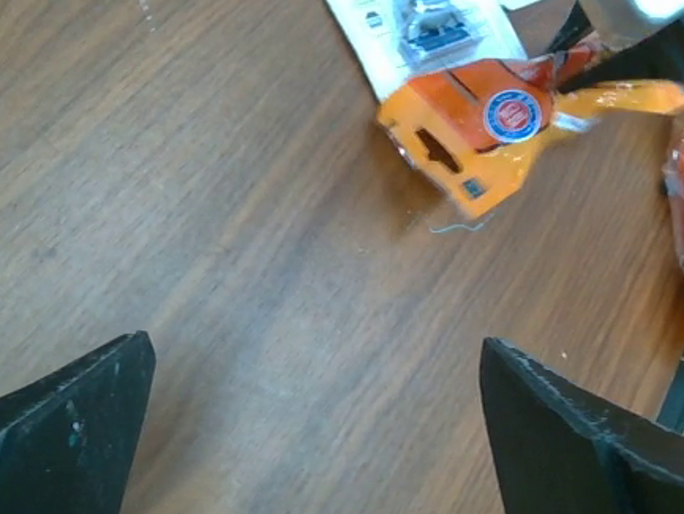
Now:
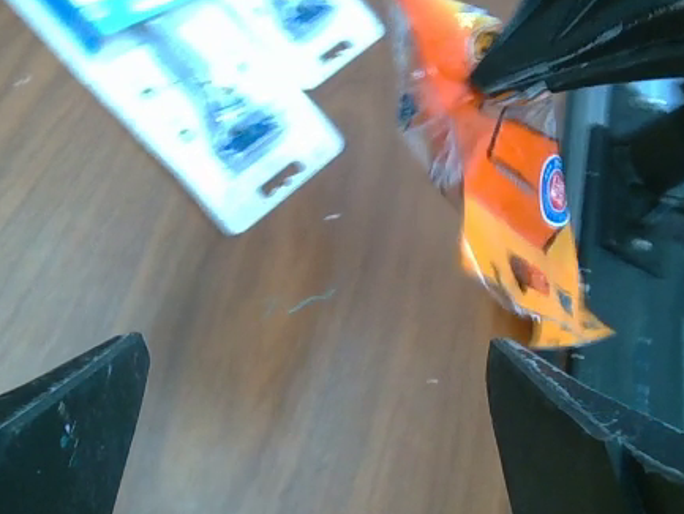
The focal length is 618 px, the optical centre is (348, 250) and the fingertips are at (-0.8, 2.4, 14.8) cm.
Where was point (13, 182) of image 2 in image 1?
[194, 16]
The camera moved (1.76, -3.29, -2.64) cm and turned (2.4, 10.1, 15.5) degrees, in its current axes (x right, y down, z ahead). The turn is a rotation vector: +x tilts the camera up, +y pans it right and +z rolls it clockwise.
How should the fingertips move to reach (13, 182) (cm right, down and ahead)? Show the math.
Match in image 1: (194, 16)
Lens distortion: small
Without the rotation = (194, 16) rotated by (-2.4, -10.1, -15.5) degrees = (17, 97)
Disparity in y = 97 − 182 = -85 px
Pixels from centre = 97 − 250 = -153 px
Depth = (focal length × move down − pixels from centre × move ahead) ÷ disparity = (618 × (-3.29) − (-153) × (-2.64)) ÷ (-85) = (-2033.22 − 403.92) ÷ (-85) = -2437.14 ÷ (-85) = 28.7 cm
Right of the camera ≈ -15.8 cm
Down from the camera ≈ -3.2 cm
From the fingertips = (right, down, depth) − fingertips = (-15.8, -3.2, 28.7) − (-0.8, 2.4, 14.8) = (-15.0, -5.6, 13.9) cm
Would closing now pinch that exact spot? no
